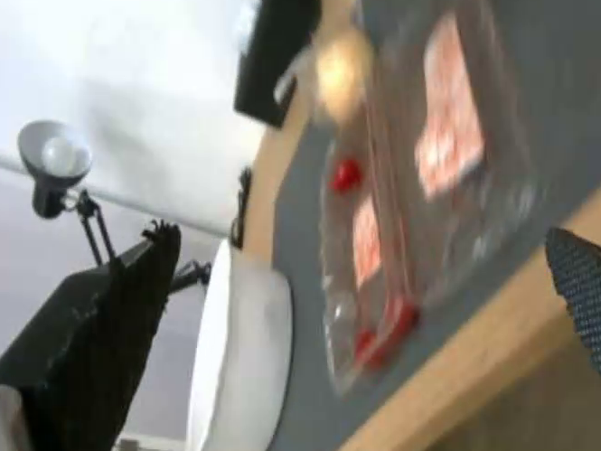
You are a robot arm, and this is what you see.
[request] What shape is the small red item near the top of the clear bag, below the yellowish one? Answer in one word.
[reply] Round
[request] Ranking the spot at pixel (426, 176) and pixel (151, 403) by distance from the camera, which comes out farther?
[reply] pixel (151, 403)
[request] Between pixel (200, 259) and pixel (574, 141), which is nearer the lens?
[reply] pixel (574, 141)
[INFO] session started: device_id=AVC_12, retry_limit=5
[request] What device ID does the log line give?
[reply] AVC_12
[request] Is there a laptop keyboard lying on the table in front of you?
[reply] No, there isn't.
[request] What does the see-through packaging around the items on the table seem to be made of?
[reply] It seems to be made of clear plastic.
